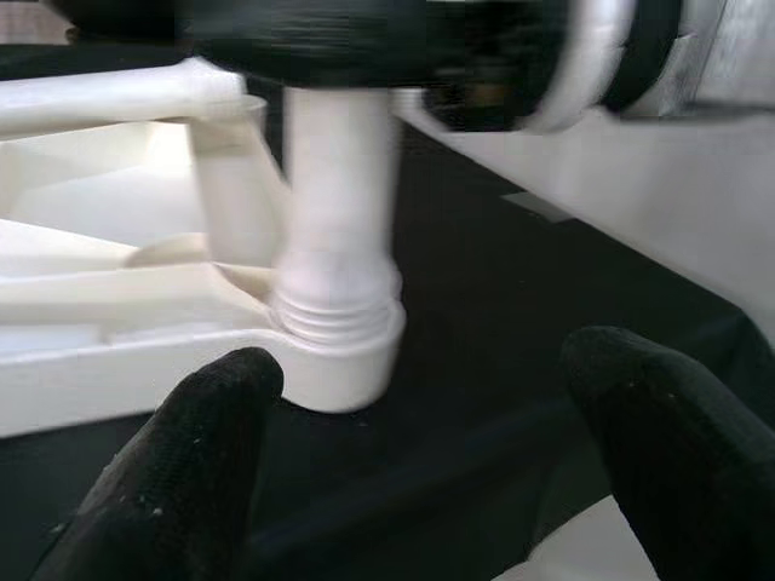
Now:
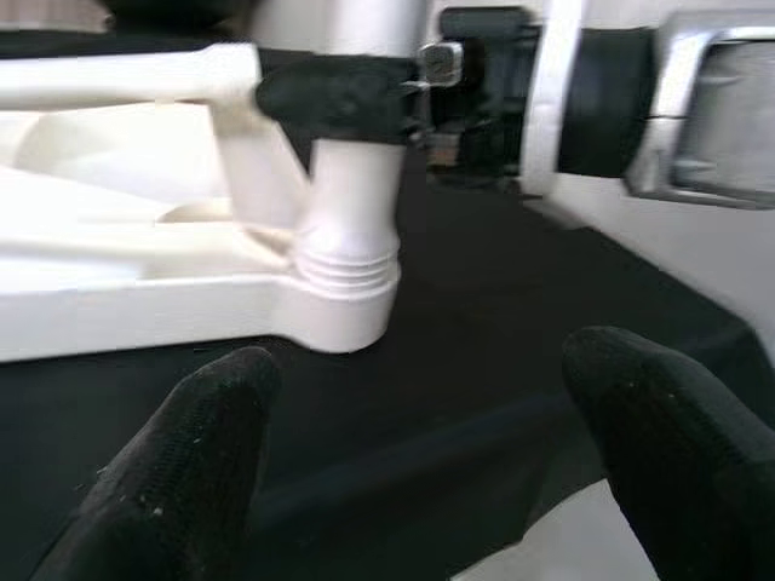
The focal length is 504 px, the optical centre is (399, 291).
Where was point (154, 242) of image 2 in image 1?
[121, 288]
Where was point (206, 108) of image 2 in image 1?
[185, 125]
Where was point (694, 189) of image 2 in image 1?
moved
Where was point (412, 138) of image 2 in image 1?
moved
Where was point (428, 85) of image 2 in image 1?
moved
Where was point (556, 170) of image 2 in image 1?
moved
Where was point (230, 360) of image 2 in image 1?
on the gripper
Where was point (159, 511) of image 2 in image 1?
on the gripper
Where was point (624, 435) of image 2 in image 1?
on the gripper
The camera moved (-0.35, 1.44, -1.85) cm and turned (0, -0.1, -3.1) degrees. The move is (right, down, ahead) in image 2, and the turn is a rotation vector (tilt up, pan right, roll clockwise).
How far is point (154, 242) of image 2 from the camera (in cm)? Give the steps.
Match in image 1: (121, 288)
Lens distortion: small
With the camera's turn undone = (121, 288) rotated by (0, 0.1, 3.1) degrees = (123, 273)
Disparity in x = 123 - 154 = -31 px
Pixels from centre = 123 - 399 = -276 px
Depth = (focal length × move right - pixels from centre × move ahead) / disparity = (504 × (-0.35) - (-276) × (-1.85)) / (-31) = (-176.4 - 510.6) / (-31) = -687 / (-31) = 22.2 cm
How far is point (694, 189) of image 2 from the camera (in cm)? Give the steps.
Match in image 1: it moved, so can't triangulate
Depth by eye ≈ 15.5 cm
